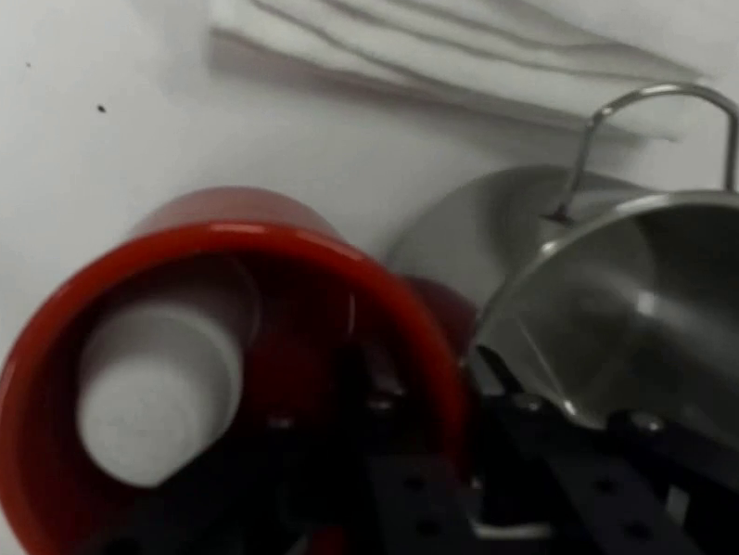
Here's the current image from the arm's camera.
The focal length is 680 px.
Camera distance of the spot at (668, 364)? In mm, please.
=> 215 mm
Along the viewing direction, how far away is the spot at (125, 82)? In mm, please.
=> 188 mm
Need to know how much deeper the spot at (623, 249) is than the spot at (489, 538). In mm, please.
=> 117 mm
Where along the depth axis is the spot at (656, 146), counting from the camera? In mm, please.
=> 223 mm
Checking: how far is the spot at (395, 181) from my camera right now? In mm, please.
=> 210 mm
